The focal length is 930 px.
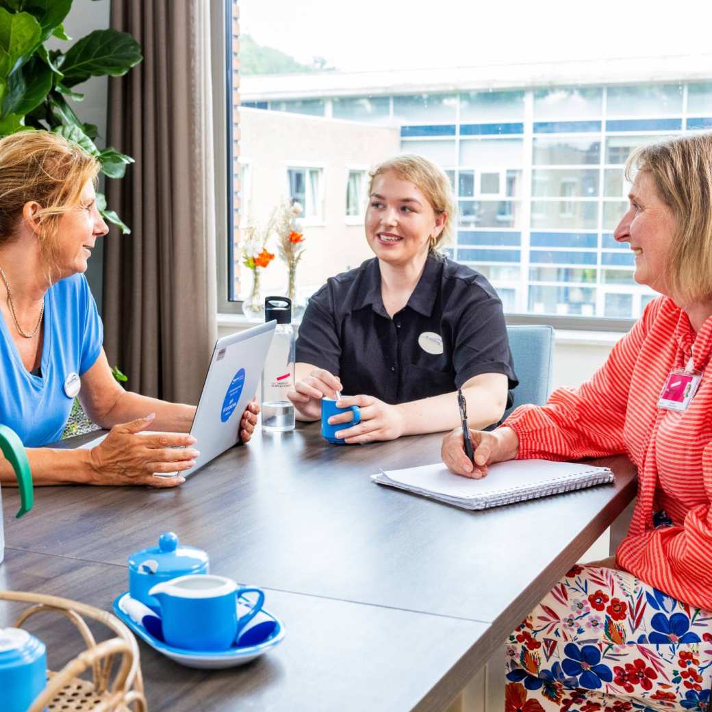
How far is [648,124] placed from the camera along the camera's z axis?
3.41 meters

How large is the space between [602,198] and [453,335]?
1520mm

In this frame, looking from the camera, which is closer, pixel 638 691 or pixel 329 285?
pixel 638 691

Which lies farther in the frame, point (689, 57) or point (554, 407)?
point (689, 57)

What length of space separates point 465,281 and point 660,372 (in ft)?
2.38

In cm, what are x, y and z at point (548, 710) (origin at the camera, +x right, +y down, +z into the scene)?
(30, 56, 147)

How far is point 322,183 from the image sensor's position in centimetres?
399

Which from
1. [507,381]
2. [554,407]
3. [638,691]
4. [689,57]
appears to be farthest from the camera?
[689,57]

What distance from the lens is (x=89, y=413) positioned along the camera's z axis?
6.91ft

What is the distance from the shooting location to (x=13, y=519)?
137 centimetres

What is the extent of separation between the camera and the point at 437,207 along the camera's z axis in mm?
2377

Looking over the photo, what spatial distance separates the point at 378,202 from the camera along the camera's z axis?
2373mm

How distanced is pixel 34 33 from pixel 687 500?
2.43 metres

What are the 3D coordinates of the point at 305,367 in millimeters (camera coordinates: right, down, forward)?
(-121, 27, 2242)

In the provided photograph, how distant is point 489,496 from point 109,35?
105 inches

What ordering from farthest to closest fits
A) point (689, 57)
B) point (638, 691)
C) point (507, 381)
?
point (689, 57), point (507, 381), point (638, 691)

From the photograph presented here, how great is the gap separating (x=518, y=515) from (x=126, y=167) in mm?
2823

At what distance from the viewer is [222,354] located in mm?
1550

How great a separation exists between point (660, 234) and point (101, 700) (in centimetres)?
121

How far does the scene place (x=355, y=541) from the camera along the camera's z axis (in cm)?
128

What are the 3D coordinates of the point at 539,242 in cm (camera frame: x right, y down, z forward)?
(71, -44, 361)

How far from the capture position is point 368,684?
0.86 meters

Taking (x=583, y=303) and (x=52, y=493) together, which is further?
(x=583, y=303)
